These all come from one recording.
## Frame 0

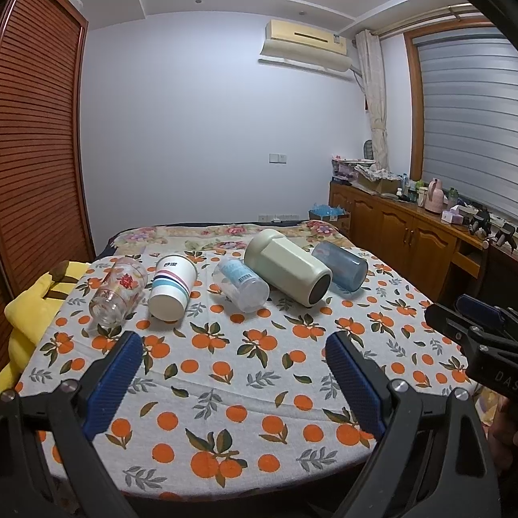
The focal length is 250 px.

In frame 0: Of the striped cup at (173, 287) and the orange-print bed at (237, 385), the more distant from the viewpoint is the striped cup.
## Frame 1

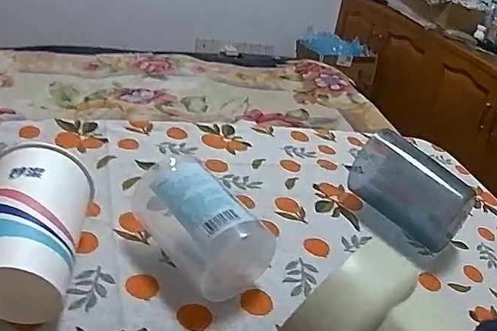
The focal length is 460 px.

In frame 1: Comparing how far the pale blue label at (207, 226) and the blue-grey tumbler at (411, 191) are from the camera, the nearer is the pale blue label.
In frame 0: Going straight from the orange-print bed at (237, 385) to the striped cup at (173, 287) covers 154 mm.
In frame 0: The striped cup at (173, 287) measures 56 mm across.
